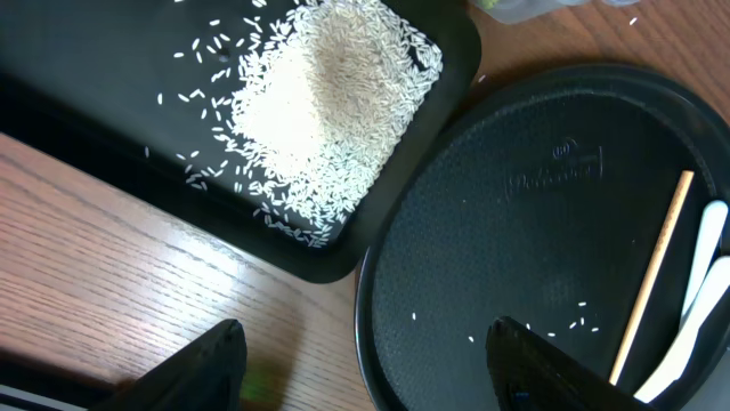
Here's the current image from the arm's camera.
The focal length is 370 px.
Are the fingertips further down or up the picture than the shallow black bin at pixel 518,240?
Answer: The fingertips are further down in the picture.
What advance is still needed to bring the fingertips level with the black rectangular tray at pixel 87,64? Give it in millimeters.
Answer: Something like 161 millimeters.
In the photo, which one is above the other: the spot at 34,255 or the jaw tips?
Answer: In the photo, the spot at 34,255 is above the jaw tips.
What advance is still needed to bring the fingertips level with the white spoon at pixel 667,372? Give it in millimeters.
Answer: Something like 175 millimeters.
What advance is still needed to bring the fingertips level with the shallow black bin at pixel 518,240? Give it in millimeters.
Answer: Something like 185 millimeters.
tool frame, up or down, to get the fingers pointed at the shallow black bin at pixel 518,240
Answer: To aim directly at the shallow black bin at pixel 518,240, the end effector must shift, in its own frame, down.
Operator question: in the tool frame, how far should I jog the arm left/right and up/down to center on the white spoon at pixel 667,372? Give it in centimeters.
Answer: To center the white spoon at pixel 667,372 on the tool axis, the gripper moves 28.7 centimeters right and 22.4 centimeters down.
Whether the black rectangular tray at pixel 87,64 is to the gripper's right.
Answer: no
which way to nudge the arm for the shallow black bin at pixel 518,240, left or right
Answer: For the shallow black bin at pixel 518,240, it's right.
